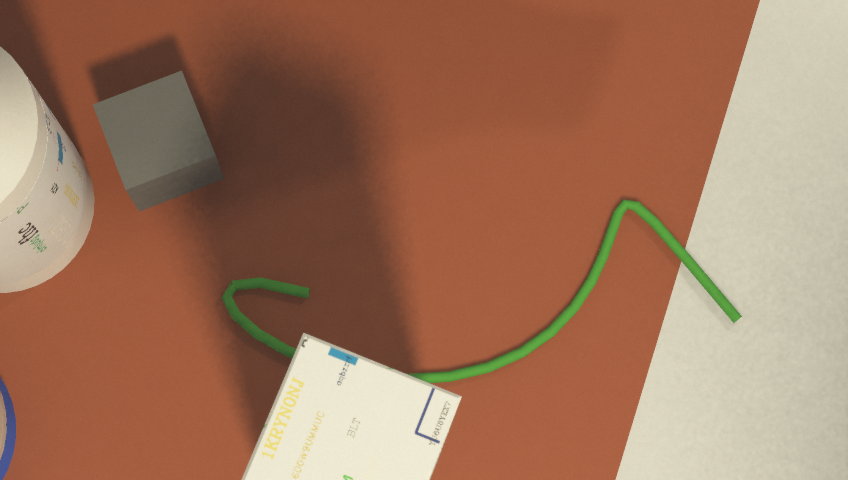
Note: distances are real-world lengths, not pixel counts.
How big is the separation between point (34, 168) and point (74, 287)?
0.299ft

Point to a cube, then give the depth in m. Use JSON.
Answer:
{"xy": [158, 141], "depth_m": 0.548}

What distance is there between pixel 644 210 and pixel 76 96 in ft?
0.654

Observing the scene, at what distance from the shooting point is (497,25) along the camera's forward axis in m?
0.591

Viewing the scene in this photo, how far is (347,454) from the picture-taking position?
1.239 ft

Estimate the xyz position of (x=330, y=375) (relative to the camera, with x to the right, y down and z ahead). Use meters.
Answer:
(-0.021, 0.031, 0.381)

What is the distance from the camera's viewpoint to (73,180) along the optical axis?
536 millimetres

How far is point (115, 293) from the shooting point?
568mm

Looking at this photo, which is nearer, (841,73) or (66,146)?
(66,146)

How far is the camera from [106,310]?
56.7 cm

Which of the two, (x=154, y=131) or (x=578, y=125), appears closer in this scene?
(x=154, y=131)

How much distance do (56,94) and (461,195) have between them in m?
0.144

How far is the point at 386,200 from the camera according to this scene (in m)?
0.577

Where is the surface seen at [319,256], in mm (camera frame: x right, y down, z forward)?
(-36, 6, 572)

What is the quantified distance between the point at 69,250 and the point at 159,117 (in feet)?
0.180

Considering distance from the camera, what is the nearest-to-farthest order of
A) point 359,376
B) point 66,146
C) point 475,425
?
1. point 359,376
2. point 66,146
3. point 475,425

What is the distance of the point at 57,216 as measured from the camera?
528 mm

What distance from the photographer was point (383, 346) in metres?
0.566
